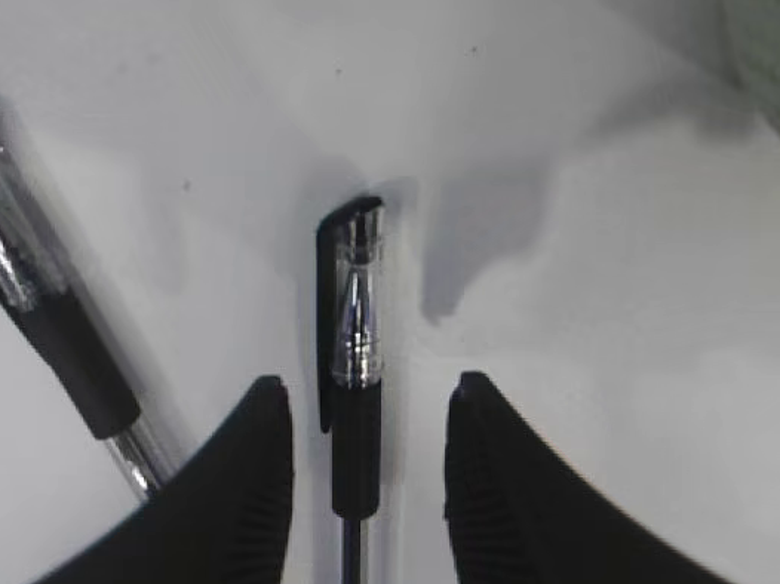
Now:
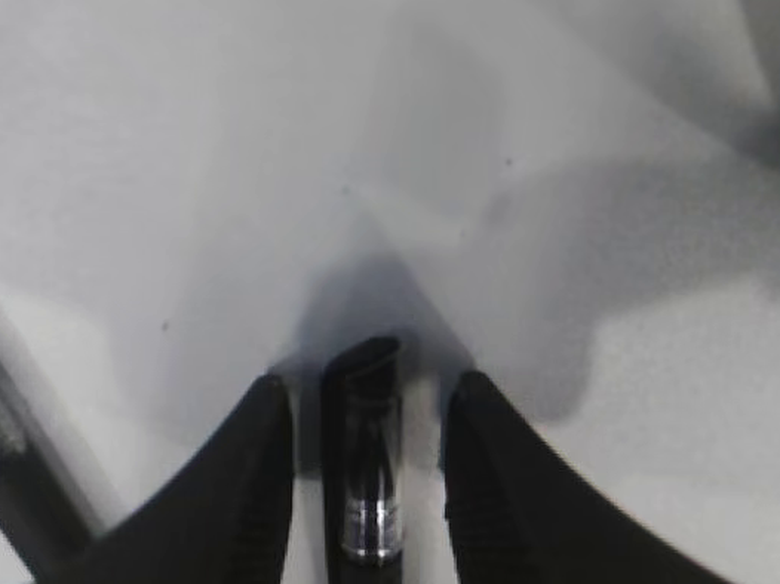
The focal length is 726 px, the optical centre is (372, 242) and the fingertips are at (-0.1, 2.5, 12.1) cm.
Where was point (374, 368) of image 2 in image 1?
[360, 219]
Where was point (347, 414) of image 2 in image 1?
[338, 258]
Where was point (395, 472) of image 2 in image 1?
[377, 306]
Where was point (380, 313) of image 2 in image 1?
[365, 171]
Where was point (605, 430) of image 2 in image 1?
[553, 266]
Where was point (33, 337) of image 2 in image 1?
[73, 195]
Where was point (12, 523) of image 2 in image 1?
[51, 352]
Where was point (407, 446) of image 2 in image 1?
[387, 279]
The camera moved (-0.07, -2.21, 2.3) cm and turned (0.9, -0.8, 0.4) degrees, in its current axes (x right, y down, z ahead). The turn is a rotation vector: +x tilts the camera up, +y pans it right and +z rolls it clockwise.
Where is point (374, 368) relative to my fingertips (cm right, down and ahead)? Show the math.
In image 1: (360, 219)
Lens distortion: small
Without the rotation = (360, 219) rotated by (-0.9, 0.8, -0.4) degrees = (370, 230)
Disparity in y = 230 - 368 = -138 px
Pixels from centre = 230 - 242 = -12 px
Depth = (focal length * move down - pixels from centre * move ahead) / disparity = (726 * (-2.21) - (-12) * 2.3) / (-138) = (-1604.46 - (-27.6)) / (-138) = -1576.86 / (-138) = 11.4 cm
Right of the camera = (x - centre x) * depth / focal length = (374 - 372) * 11.4 / 726 = 0.0 cm
Down from the camera = (y - centre y) * depth / focal length = (368 - 242) * 11.4 / 726 = 2.0 cm
Offset = (right, down, depth) - fingertips = (0.0, 2.0, 11.4) - (-0.1, 2.5, 12.1) = (0.1, -0.5, -0.7) cm
Is that point where the fingertips would close? yes
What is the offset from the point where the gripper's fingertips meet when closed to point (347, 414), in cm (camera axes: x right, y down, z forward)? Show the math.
In image 1: (338, 258)
Lens distortion: small
Without the rotation = (338, 258) rotated by (-0.9, 0.8, -0.4) degrees = (348, 270)
Disparity in y = 270 - 414 = -144 px
Pixels from centre = 270 - 242 = 28 px
Depth = (focal length * move down - pixels from centre * move ahead) / disparity = (726 * (-2.21) - 28 * 2.3) / (-144) = (-1604.46 - 64.4) / (-144) = -1668.86 / (-144) = 11.6 cm
Right of the camera = (x - centre x) * depth / focal length = (347 - 372) * 11.6 / 726 = -0.4 cm
Down from the camera = (y - centre y) * depth / focal length = (414 - 242) * 11.6 / 726 = 2.7 cm
Offset = (right, down, depth) - fingertips = (-0.4, 2.7, 11.6) - (-0.1, 2.5, 12.1) = (-0.3, 0.2, -0.5) cm
Is that point where the fingertips would close? yes
